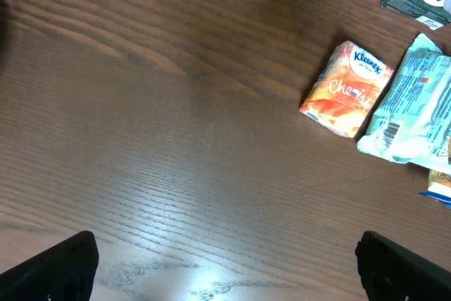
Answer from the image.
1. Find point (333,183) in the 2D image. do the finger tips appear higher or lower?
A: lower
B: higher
A
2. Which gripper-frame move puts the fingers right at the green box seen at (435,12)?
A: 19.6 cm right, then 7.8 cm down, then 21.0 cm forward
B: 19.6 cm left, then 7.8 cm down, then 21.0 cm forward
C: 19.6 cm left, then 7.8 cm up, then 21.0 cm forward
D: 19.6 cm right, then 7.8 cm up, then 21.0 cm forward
D
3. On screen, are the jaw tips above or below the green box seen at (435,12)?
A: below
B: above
A
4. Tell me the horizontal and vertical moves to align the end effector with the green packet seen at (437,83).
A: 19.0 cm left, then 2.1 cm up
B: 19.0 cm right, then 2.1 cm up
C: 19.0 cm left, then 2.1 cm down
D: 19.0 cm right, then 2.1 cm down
B
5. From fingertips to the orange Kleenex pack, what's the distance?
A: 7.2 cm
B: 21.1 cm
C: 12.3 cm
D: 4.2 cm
B
